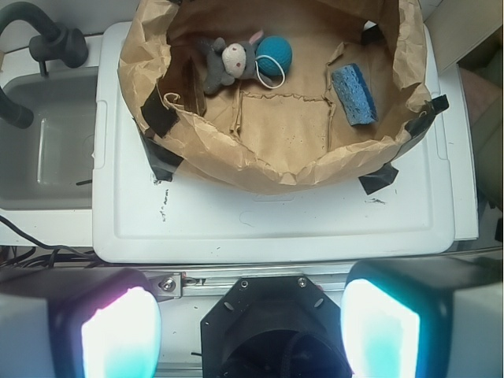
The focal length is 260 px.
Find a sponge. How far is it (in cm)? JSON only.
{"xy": [353, 94], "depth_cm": 27.2}
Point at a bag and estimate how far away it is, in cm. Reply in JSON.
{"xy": [235, 161], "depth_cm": 16.8}
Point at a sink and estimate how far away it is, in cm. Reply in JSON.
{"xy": [46, 142], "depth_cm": 35.0}
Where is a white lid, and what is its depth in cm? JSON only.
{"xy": [276, 221], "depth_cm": 28.9}
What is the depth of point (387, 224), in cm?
28.6
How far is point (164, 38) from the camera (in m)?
0.207
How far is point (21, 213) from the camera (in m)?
0.323
